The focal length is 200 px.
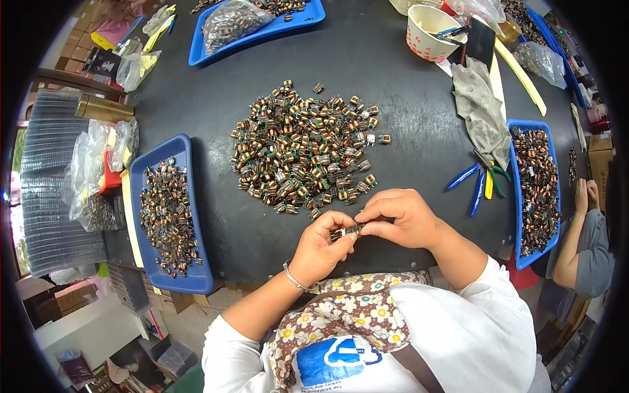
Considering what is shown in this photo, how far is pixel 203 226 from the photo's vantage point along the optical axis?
37.1 cm

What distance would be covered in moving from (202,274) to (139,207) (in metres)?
0.264

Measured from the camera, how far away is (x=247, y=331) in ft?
0.854

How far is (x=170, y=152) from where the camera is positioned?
35.4 cm

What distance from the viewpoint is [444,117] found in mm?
288

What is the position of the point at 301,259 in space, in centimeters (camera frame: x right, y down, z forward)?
(-1.7, 7.2, 26.4)

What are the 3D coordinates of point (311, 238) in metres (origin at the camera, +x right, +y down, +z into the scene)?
(-0.003, 0.044, 0.271)

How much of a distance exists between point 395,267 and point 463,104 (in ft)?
1.109

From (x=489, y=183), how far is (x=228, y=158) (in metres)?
0.509

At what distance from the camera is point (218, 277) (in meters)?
0.373

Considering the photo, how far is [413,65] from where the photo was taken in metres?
0.286

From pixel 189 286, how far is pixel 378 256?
40.1 cm

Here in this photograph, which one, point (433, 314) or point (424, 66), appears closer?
point (433, 314)

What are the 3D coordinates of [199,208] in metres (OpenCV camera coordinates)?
(-0.236, 0.005, 0.371)

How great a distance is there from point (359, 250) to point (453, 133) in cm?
28.1

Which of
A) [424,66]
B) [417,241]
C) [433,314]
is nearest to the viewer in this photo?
[433,314]

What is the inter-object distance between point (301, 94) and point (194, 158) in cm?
25.3

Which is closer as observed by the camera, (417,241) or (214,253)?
(417,241)

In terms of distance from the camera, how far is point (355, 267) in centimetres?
33.3

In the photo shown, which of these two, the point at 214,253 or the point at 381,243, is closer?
the point at 381,243

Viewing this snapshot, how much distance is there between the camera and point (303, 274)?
0.856ft

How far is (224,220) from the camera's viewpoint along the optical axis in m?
0.361

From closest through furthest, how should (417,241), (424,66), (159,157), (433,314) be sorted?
(433,314) < (417,241) < (424,66) < (159,157)
